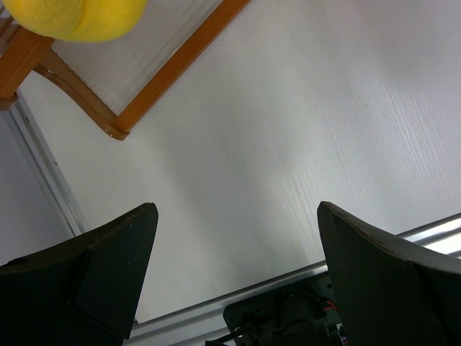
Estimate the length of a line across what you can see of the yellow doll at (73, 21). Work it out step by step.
True size ≈ 6.5 cm
Edges: (16, 21), (137, 21)
Size in pixels = 137 - 16 = 121 px
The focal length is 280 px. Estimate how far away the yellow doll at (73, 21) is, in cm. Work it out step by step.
Depth = focal length × true size / size in pixels = 280 × 6.5 / 121 = 15.0 cm
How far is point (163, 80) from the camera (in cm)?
33.2
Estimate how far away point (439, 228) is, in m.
0.35
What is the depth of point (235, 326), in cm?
39.0
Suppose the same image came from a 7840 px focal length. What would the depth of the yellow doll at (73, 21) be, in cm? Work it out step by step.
Depth = focal length × true size / size in pixels = 7840 × 6.5 / 121 = 421.2 cm
